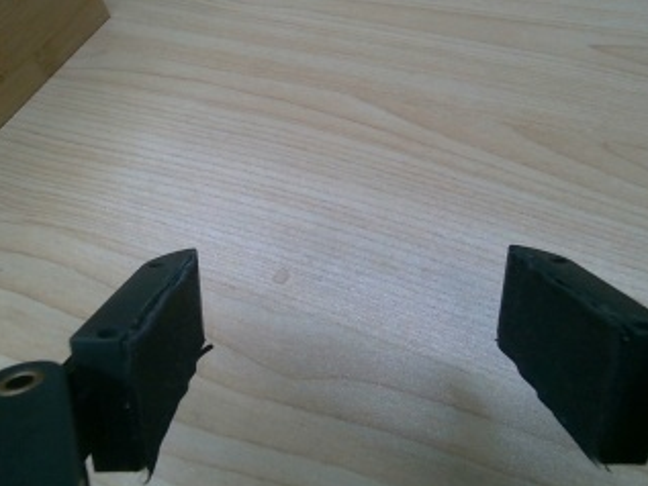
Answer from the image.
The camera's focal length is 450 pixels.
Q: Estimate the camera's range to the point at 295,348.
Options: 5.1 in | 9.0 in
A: 5.1 in
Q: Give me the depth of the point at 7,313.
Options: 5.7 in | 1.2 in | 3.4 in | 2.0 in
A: 5.7 in
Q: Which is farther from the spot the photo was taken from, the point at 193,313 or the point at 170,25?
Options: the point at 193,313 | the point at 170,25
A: the point at 170,25
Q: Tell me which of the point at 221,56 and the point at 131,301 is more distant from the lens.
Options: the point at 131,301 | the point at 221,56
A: the point at 221,56
